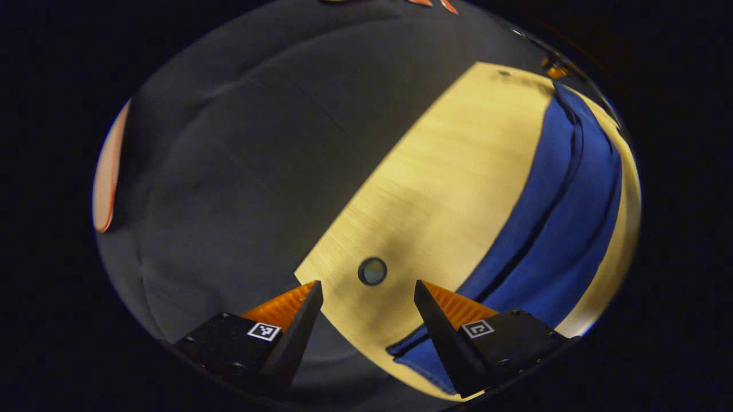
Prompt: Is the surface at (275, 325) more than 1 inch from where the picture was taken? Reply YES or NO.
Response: YES.

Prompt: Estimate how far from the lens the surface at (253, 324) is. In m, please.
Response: 0.064

